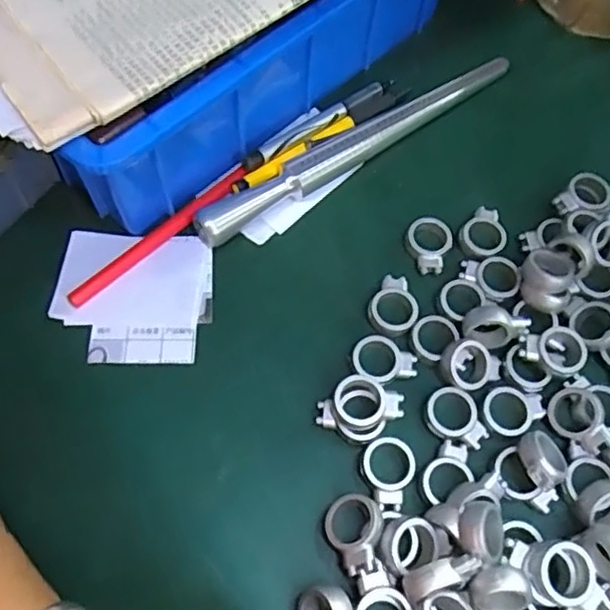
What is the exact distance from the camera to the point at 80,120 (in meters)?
0.28

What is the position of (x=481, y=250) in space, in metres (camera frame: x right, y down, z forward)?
(0.101, -0.031, 0.357)

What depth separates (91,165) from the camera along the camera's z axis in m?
0.28

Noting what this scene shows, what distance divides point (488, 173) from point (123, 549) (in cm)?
29.3

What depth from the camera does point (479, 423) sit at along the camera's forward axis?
0.32 meters

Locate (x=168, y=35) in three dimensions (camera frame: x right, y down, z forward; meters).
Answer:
(-0.062, -0.122, 0.286)

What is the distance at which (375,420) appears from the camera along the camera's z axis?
305 millimetres

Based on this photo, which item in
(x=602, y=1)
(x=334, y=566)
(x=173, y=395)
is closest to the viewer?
(x=334, y=566)

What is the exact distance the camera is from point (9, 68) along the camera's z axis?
11.31 inches

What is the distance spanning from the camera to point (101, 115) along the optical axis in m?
0.28

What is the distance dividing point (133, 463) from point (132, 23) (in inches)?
8.20

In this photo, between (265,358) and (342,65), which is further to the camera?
(342,65)

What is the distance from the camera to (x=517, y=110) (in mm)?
412

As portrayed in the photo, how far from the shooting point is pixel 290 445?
316mm

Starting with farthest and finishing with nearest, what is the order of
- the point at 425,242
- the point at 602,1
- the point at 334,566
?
the point at 602,1 → the point at 425,242 → the point at 334,566

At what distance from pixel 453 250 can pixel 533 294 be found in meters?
0.05

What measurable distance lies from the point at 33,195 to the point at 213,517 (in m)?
0.20

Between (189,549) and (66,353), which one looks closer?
(189,549)

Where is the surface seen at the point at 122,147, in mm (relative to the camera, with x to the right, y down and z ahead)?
(-81, -70, 282)

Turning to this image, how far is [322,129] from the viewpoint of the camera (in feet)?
1.25

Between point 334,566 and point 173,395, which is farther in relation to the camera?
point 173,395

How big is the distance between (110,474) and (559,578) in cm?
21.4

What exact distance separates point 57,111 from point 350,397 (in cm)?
18.8
